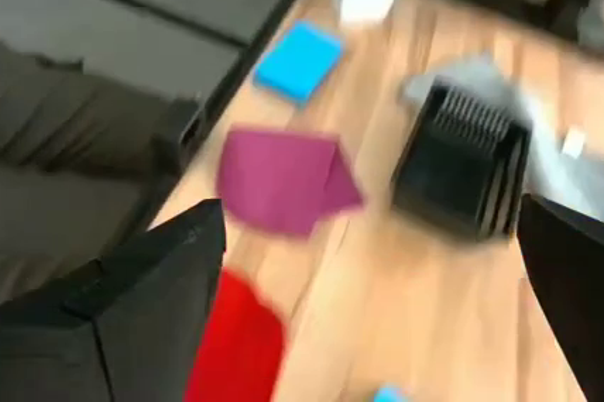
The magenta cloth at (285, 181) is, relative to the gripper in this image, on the left.
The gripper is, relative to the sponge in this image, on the right.
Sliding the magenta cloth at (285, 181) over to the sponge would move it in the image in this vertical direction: up.
